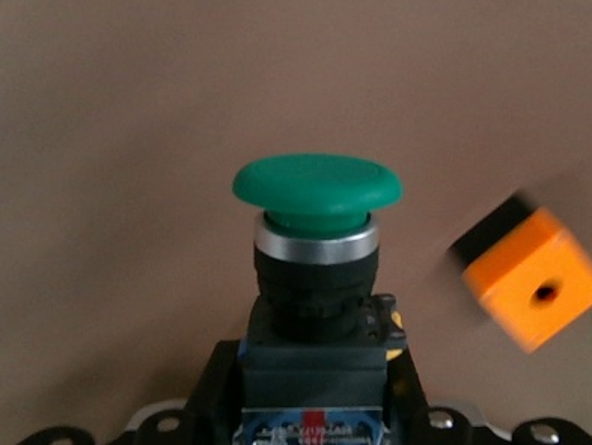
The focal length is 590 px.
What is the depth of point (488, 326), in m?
0.504
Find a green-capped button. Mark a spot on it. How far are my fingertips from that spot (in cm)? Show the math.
Where the fingertips would meet: at (313, 370), depth ≈ 16.4 cm
Green-capped button: at (315, 193), depth ≈ 12.6 cm
Ahead = object depth - fingertip depth = 12.6 - 16.4 = -3.8 cm
Right of the fingertips ≈ 0.3 cm
Down from the fingertips ≈ -5.2 cm
Total distance = √(ahead² + right² + down²) = √((-3.8)² + 0.3² + (-5.2)²) = 6.4 cm
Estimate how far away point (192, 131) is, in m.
0.376
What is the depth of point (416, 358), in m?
0.500
